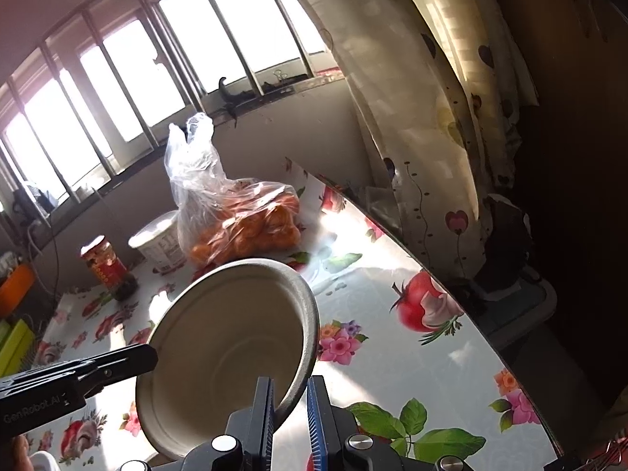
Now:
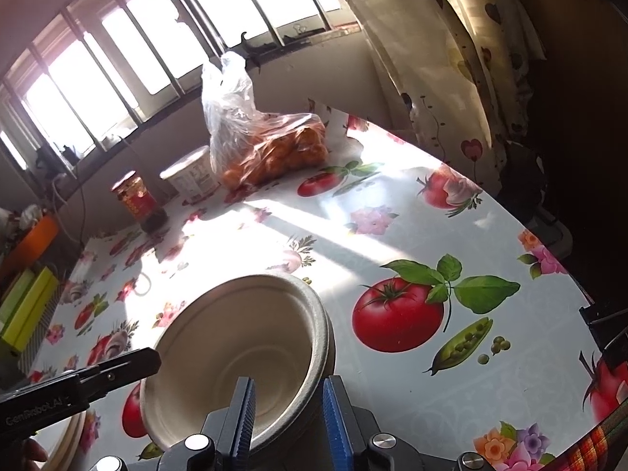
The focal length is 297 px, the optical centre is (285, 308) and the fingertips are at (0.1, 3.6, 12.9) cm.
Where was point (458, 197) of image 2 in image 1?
[436, 318]
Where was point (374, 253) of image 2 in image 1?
[336, 390]
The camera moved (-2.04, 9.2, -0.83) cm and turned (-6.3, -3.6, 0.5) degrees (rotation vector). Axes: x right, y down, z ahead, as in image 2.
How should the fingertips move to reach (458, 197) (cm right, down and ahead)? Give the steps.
Match in image 1: (436, 318)
Lens distortion: too large to triangulate
Depth by eye ≈ 24.5 cm
Right of the camera ≈ 17.3 cm
Down from the camera ≈ -11.1 cm
From the fingertips = (right, down, depth) − fingertips = (17.3, -11.1, 24.5) − (0.1, 3.6, 12.9) = (17.2, -14.7, 11.6) cm
Between the fingers? no
